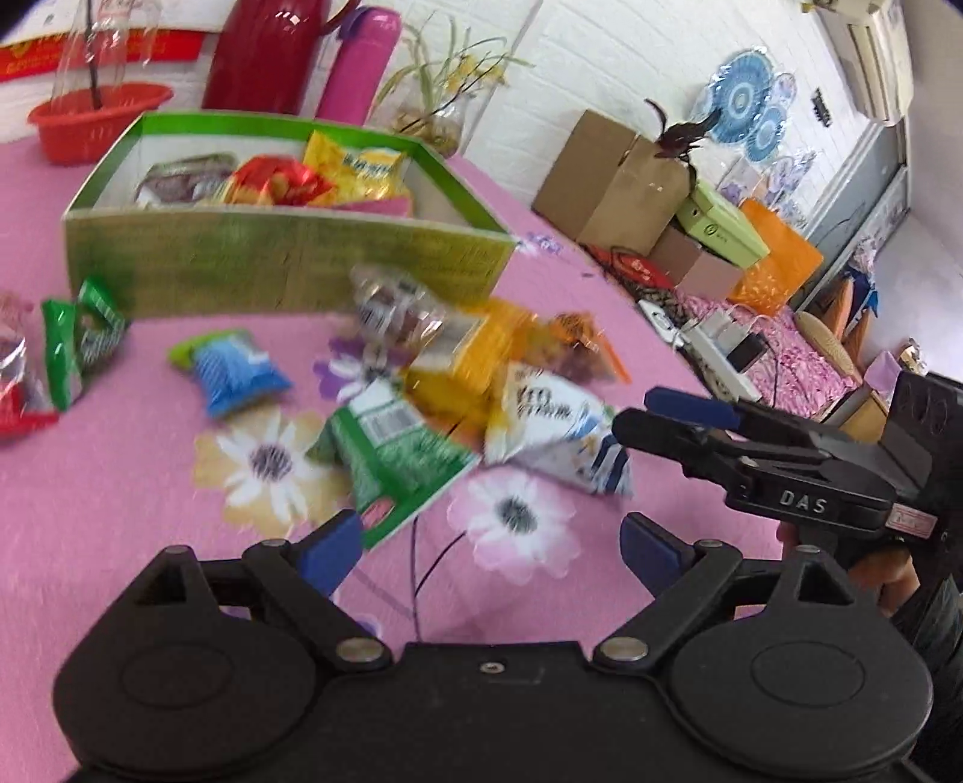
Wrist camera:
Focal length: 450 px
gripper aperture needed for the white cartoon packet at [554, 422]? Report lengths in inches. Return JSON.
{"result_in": 3.0}

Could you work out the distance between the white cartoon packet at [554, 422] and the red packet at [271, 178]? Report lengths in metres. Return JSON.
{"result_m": 0.209}

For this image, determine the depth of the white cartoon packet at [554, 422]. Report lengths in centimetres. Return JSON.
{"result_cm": 22.9}

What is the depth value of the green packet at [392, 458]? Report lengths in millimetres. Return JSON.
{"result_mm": 173}

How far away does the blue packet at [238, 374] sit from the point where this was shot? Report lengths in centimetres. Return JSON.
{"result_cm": 17.2}

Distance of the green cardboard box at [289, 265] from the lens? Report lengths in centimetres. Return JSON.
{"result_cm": 21.9}

